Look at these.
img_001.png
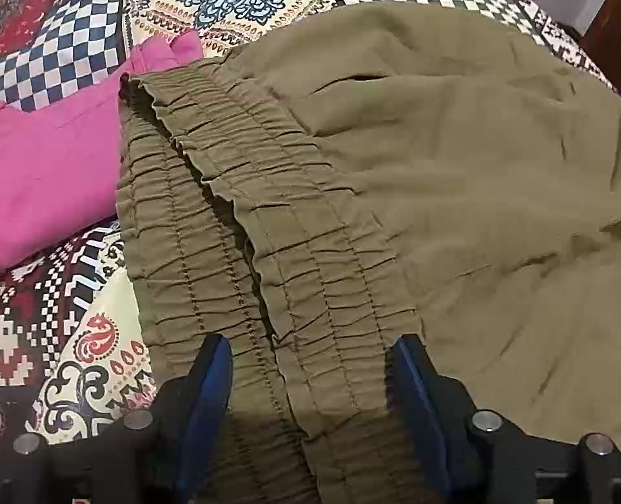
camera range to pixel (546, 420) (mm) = 102
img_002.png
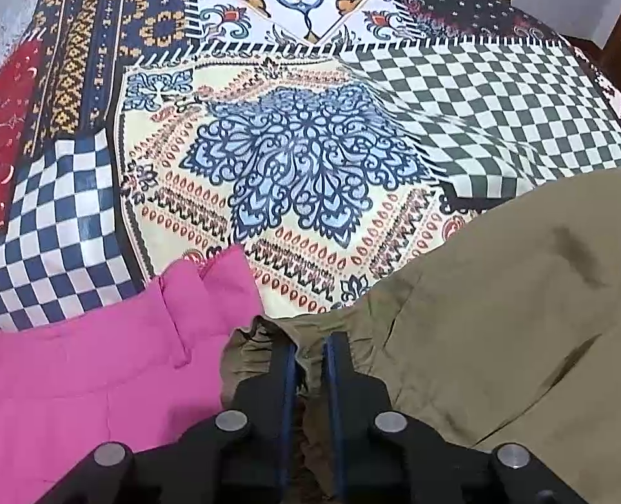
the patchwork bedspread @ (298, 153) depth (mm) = 203
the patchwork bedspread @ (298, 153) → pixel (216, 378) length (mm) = 119
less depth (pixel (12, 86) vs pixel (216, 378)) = pixel (216, 378)
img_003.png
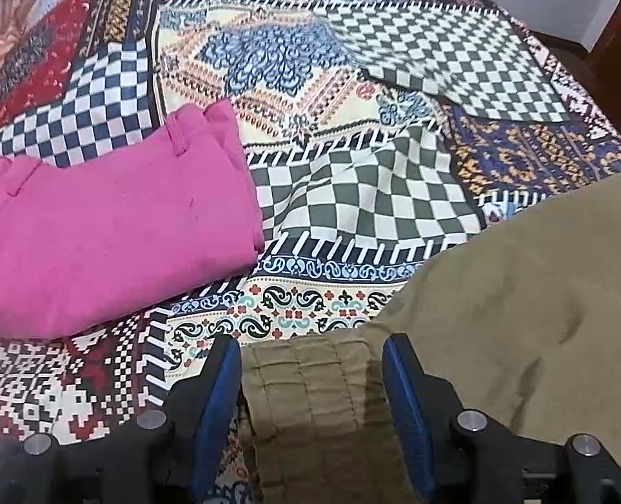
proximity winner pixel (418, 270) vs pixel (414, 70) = pixel (418, 270)
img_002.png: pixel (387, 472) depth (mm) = 67
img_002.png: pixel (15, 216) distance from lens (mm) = 201
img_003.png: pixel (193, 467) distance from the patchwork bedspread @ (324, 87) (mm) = 269
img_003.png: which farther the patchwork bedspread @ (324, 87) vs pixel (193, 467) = patchwork bedspread @ (324, 87)
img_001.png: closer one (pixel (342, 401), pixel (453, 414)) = pixel (453, 414)
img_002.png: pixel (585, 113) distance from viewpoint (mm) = 284
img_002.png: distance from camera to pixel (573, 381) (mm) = 129
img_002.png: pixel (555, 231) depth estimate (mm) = 162
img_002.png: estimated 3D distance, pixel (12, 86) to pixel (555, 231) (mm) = 405
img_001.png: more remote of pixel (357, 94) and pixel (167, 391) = pixel (357, 94)
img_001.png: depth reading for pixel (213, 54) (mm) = 241
